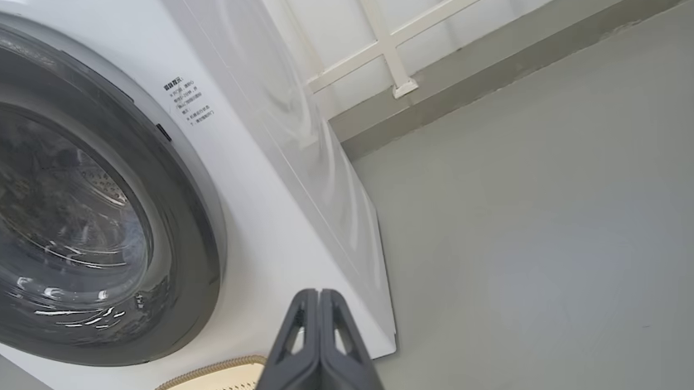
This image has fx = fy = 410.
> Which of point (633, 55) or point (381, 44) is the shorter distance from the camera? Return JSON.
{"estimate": "point (633, 55)"}
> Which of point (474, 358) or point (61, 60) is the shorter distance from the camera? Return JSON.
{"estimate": "point (61, 60)"}
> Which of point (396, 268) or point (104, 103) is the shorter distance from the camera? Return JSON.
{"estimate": "point (104, 103)"}
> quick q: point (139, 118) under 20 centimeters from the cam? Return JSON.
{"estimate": false}
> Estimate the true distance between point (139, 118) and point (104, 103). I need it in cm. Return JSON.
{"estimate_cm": 3.1}
